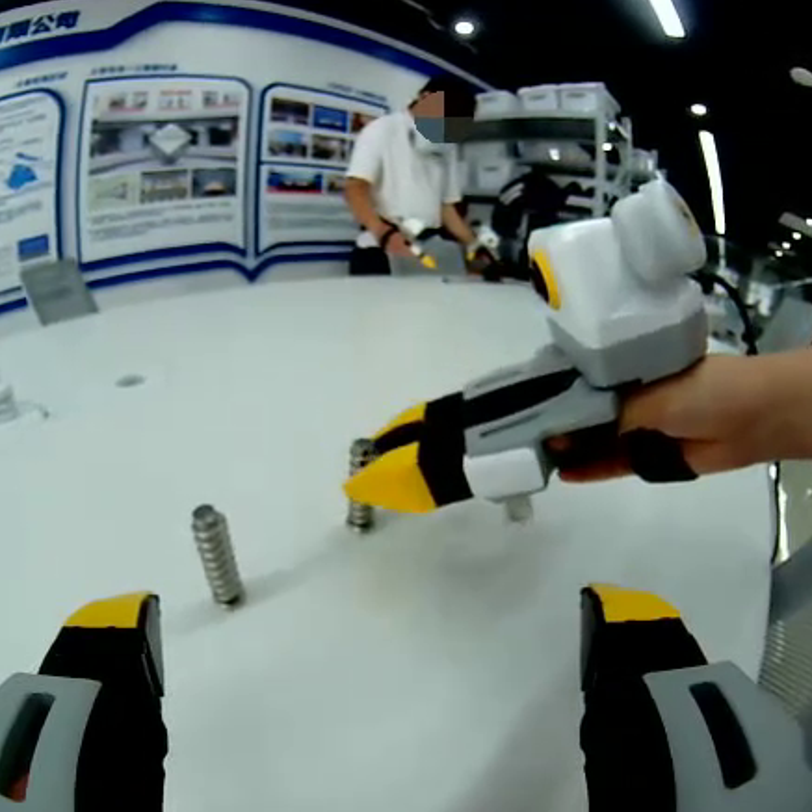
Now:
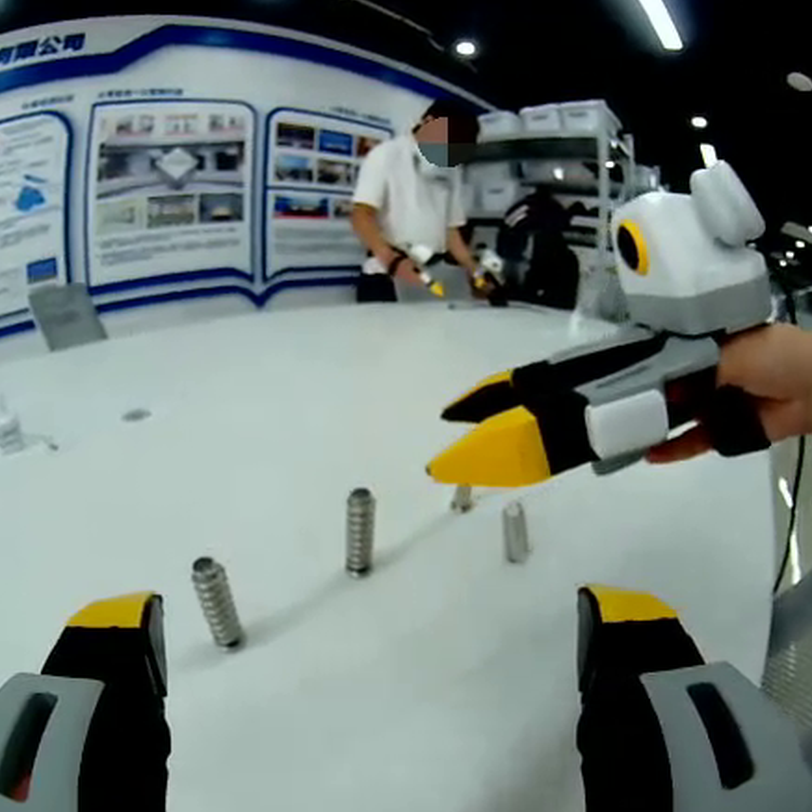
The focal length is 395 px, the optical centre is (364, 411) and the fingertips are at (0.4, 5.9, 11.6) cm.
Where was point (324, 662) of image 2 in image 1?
[327, 620]
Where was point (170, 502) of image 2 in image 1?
[164, 464]
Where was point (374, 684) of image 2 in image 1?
[379, 644]
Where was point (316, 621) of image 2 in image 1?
[318, 578]
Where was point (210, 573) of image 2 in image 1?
[211, 521]
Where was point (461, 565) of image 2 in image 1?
[463, 525]
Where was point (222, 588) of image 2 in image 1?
[222, 538]
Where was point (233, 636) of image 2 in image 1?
[232, 593]
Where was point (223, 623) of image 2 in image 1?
[223, 578]
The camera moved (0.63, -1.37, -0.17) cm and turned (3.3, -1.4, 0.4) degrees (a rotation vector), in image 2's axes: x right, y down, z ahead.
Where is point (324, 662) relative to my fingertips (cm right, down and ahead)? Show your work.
Same point in image 1: (327, 620)
Lens distortion: too large to triangulate
Depth by eye ≈ 16.4 cm
Right of the camera ≈ -1.9 cm
Down from the camera ≈ 12.3 cm
Offset = (right, down, depth) − fingertips = (-1.9, 12.3, 16.4) − (0.4, 5.9, 11.6) = (-2.3, 6.4, 4.8) cm
Would closing now pinch that exact spot? no
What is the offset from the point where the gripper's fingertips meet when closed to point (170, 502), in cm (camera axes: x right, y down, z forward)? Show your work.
Same point in image 1: (164, 464)
Lens distortion: too large to triangulate
Depth by eye ≈ 27.7 cm
Right of the camera ≈ -15.2 cm
Down from the camera ≈ 7.1 cm
Offset = (right, down, depth) − fingertips = (-15.2, 7.1, 27.7) − (0.4, 5.9, 11.6) = (-15.6, 1.2, 16.1) cm
Would closing now pinch that exact spot? no
